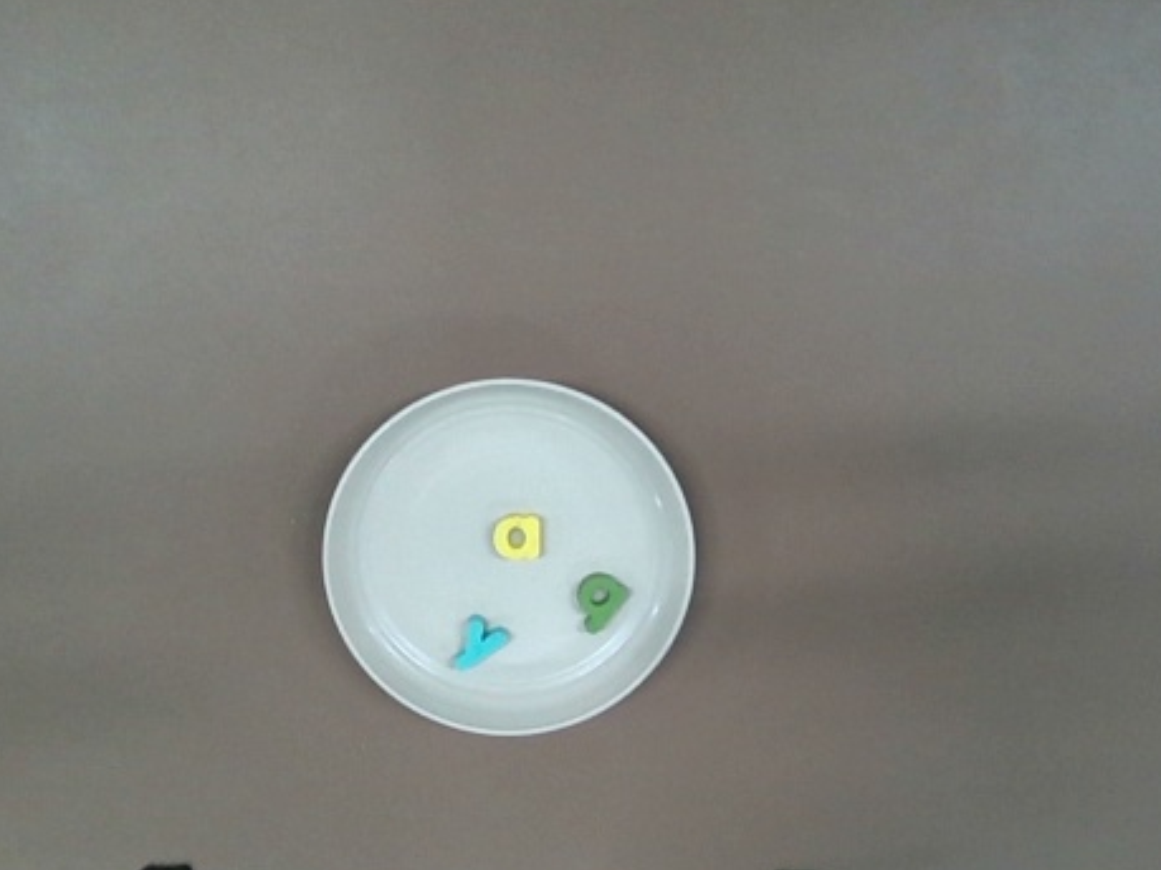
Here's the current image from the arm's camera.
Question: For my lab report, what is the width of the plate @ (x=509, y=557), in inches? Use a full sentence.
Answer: The real-world width of the plate @ (x=509, y=557) is close to 7.8 in.

